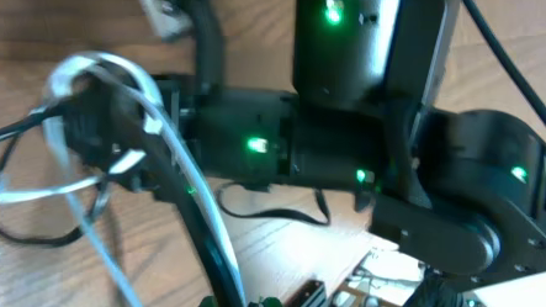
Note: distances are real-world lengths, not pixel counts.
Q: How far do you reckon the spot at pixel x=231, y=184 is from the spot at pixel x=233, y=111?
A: 295 millimetres.
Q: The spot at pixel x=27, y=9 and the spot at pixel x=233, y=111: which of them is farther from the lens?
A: The spot at pixel x=27, y=9.
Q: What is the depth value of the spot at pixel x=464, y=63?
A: 798 millimetres.
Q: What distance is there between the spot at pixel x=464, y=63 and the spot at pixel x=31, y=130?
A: 755 millimetres.
